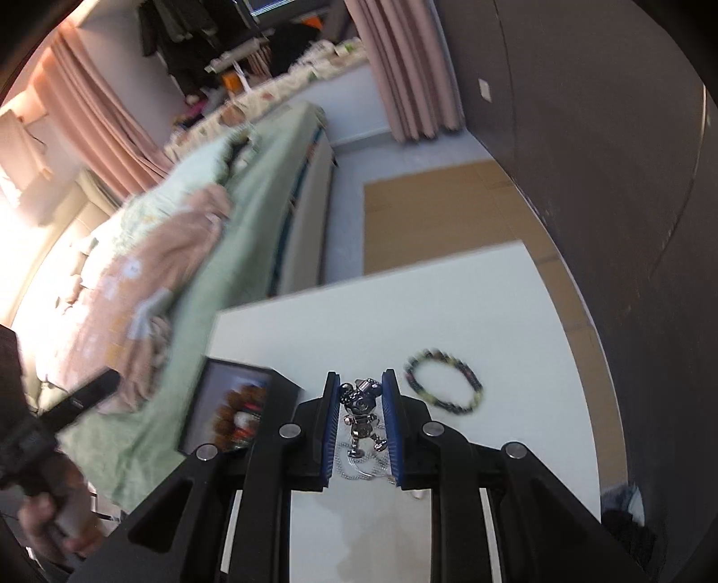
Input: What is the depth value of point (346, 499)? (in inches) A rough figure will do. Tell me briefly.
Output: Point (346, 499) sits 8in from the camera.
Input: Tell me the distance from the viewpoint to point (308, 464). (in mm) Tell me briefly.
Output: The camera sees point (308, 464) at a depth of 67mm.
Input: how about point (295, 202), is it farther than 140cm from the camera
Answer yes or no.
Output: No.
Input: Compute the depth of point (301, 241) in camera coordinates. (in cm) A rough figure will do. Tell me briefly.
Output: Measured from the camera, point (301, 241) is 80cm away.
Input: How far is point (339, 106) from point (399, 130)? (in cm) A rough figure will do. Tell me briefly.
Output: Point (399, 130) lies at a distance from point (339, 106) of about 40cm.
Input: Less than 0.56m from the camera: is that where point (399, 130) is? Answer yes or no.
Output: No.
